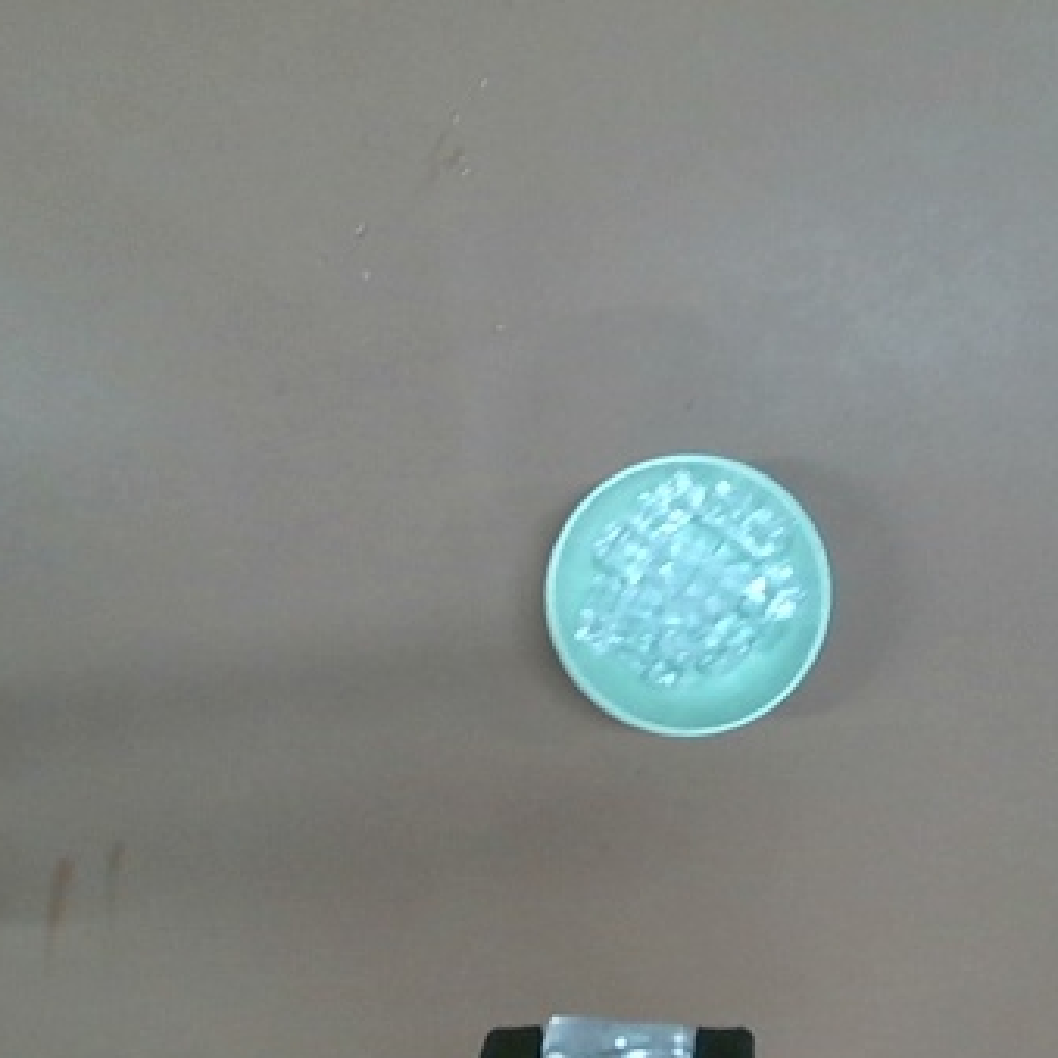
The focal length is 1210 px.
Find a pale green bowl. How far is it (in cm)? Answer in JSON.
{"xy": [597, 594], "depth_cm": 60.1}
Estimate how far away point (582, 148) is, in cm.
58.9
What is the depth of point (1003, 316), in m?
0.60
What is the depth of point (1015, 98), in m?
0.58
